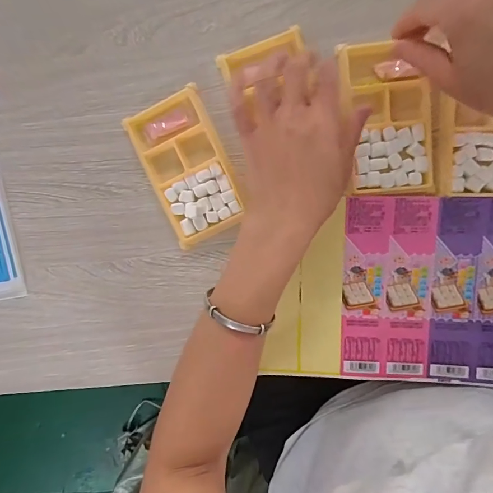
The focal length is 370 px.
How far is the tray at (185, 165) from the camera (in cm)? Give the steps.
Endpoints: (157, 102), (219, 231)
Real span ≈ 13.6 cm
Span in pixels = √((219 − 157)² + (231 − 102)²) = 143 px
Depth = focal length × real span / span in pixels = 370 × 13.6 / 143 = 35.2 cm
